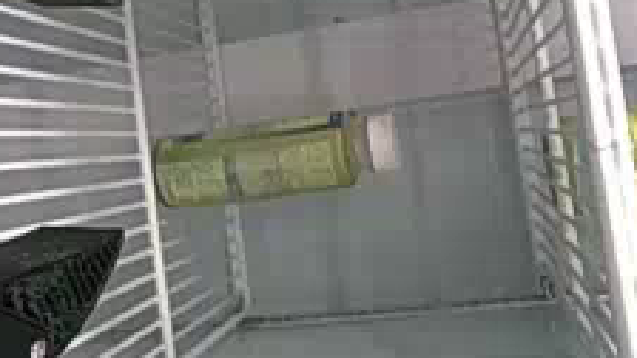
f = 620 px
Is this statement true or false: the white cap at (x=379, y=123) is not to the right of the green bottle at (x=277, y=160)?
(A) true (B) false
B
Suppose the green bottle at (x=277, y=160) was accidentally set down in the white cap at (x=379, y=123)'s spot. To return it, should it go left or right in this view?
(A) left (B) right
A
